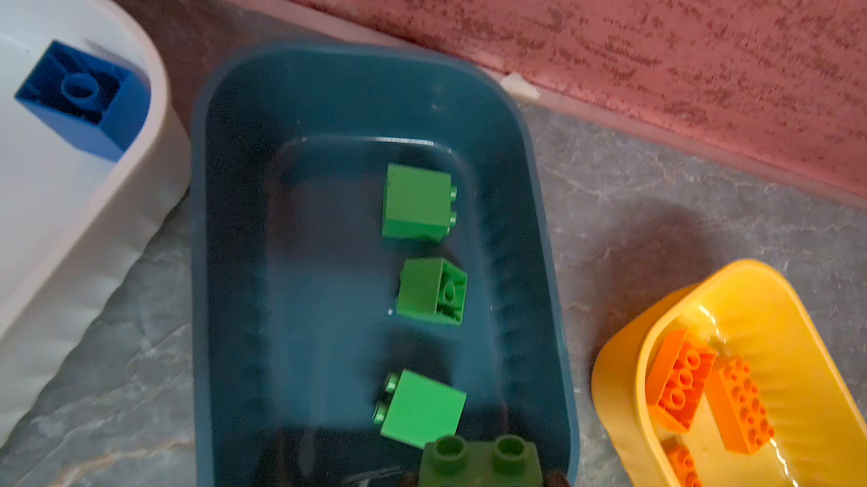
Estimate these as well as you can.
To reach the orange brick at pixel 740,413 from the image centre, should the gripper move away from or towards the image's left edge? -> away from
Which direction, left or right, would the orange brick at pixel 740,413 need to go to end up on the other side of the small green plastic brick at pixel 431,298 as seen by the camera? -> left
